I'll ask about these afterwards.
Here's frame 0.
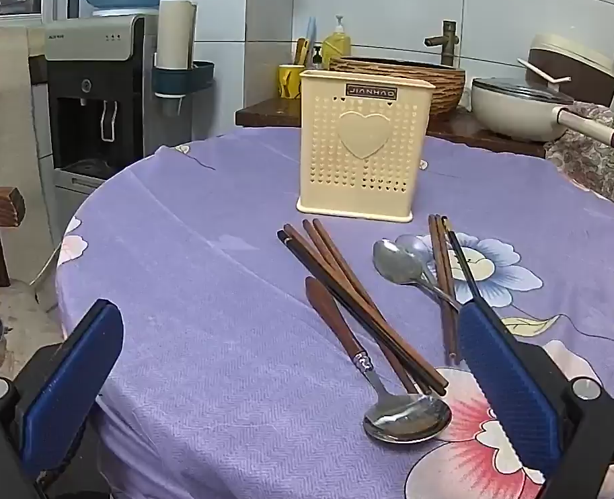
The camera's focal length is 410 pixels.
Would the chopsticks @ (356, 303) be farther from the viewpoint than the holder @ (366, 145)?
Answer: No.
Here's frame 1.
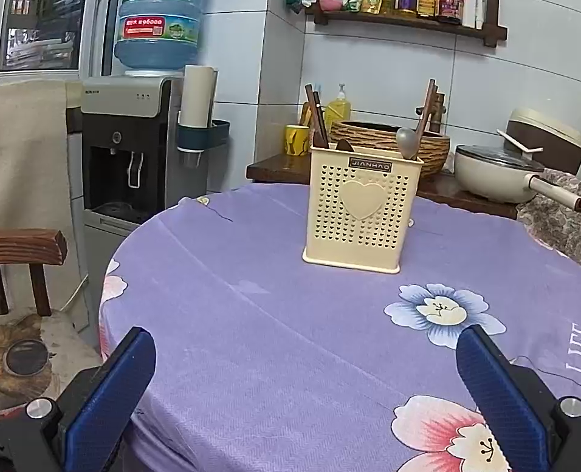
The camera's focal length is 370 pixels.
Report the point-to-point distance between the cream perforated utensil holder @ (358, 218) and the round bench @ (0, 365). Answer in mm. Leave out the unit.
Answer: 516
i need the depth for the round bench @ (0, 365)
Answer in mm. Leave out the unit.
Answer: 354
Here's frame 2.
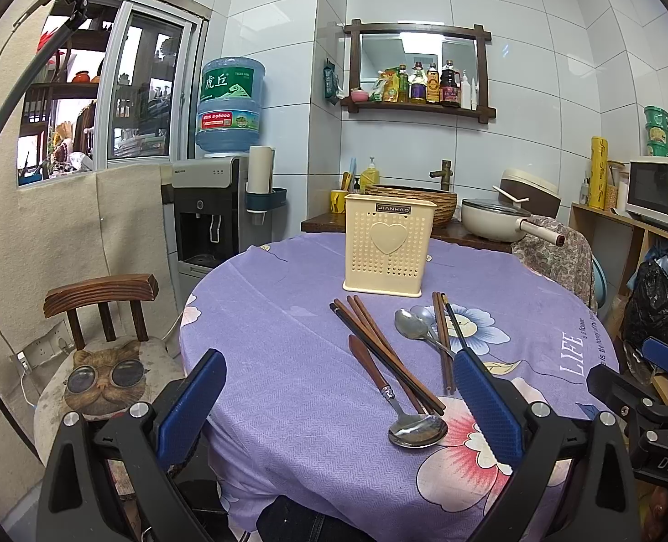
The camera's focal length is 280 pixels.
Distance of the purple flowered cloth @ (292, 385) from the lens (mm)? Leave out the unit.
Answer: 253
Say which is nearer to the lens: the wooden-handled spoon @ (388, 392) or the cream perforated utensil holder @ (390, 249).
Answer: wooden-handled spoon
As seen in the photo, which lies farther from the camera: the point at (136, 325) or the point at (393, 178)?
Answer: point at (393, 178)
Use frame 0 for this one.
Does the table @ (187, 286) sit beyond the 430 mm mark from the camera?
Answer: No.
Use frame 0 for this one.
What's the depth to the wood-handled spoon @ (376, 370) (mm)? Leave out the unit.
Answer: 258
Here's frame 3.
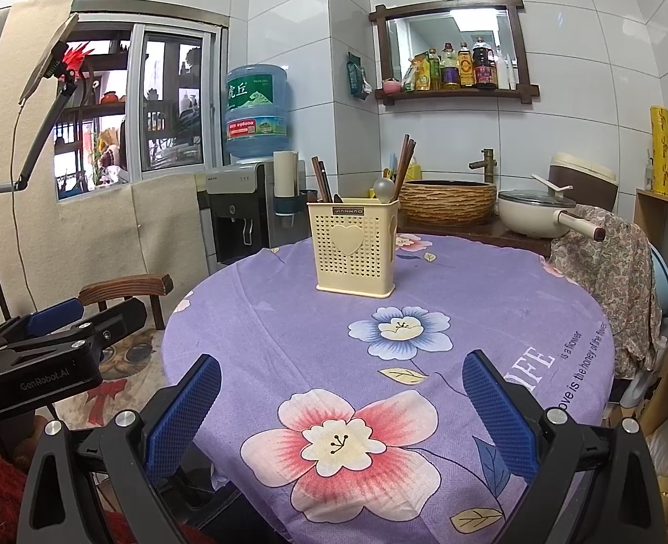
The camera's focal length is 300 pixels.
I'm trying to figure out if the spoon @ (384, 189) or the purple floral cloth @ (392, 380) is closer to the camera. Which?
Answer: purple floral cloth
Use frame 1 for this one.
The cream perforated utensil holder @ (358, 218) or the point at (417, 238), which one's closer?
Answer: cream perforated utensil holder @ (358, 218)
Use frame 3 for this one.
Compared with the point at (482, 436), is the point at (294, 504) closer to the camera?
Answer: Yes.
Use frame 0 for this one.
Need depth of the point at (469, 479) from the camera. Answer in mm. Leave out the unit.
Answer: 181
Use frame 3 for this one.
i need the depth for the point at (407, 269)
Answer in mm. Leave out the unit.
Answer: 617
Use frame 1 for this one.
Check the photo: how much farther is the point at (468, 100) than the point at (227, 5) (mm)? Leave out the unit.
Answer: 234
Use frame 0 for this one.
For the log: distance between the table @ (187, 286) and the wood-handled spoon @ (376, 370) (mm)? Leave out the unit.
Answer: 162
